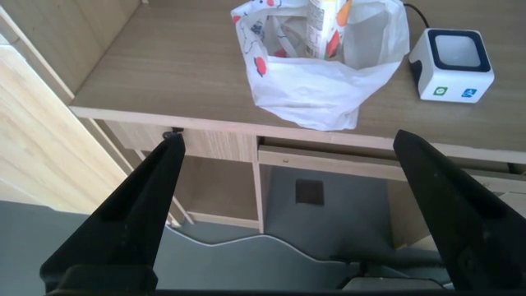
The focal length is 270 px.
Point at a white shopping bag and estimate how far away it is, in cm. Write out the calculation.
Location: (313, 90)
Opposite edges: (246, 65), (399, 65)
Apparent span = 399 − 246 = 153 px
Actual span ≈ 22.9 cm
Distance = focal length × actual span ÷ apparent span = 270 × 22.9 ÷ 153 = 40.4 cm
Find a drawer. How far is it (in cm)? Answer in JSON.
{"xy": [228, 146], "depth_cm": 52.5}
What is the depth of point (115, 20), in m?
0.558
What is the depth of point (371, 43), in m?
0.495
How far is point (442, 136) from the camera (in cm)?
41.9
